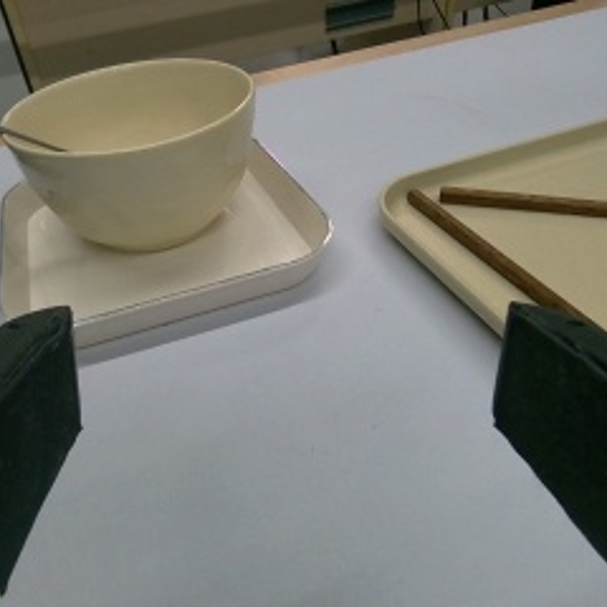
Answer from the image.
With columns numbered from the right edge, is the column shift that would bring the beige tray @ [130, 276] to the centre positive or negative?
negative

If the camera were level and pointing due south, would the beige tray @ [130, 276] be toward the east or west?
east

